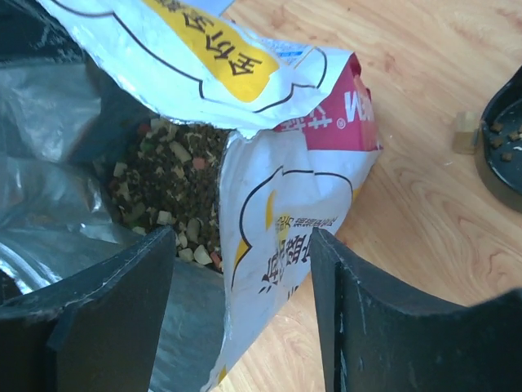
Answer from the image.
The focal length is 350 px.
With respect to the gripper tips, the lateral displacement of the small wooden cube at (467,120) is 19.6 centimeters right.
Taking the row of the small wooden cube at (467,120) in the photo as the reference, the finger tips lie below it.
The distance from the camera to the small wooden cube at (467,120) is 30.7 centimeters.
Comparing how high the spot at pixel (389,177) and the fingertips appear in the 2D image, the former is higher.
